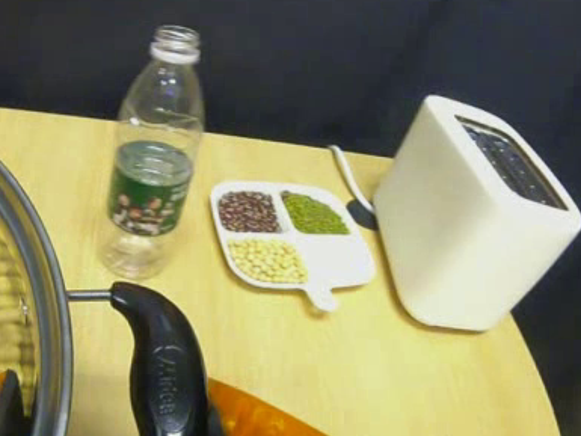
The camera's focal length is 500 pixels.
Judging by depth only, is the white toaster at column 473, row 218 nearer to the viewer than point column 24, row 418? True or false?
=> false
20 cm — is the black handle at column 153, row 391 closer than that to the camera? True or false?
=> true
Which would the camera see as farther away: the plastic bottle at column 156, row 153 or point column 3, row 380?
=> the plastic bottle at column 156, row 153
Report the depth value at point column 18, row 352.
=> 14.0 cm
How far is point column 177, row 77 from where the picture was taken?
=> 28.6 cm
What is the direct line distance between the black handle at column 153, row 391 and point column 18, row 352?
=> 5.7 cm
